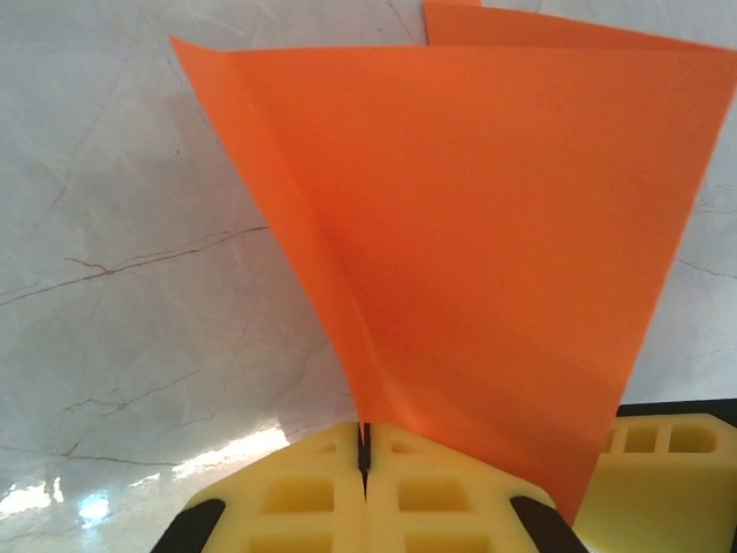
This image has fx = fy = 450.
TCP approach offset of the orange paper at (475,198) (meters): 0.037
the orange paper offset left or right of the fingertips (meters): 0.026 right
EE-frame vertical error the orange paper (meters): 0.042 up
